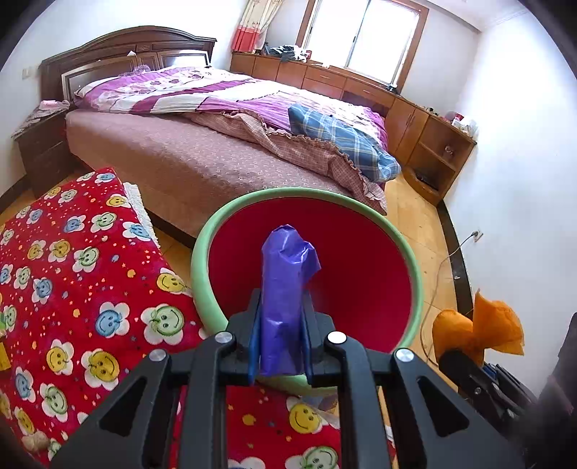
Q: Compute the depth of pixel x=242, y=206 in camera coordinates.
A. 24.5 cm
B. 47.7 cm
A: A
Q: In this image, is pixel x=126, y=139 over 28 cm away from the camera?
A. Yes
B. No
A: A
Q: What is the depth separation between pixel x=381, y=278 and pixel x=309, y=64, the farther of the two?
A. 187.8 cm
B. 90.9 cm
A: A
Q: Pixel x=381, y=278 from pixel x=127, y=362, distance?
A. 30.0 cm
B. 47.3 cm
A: A
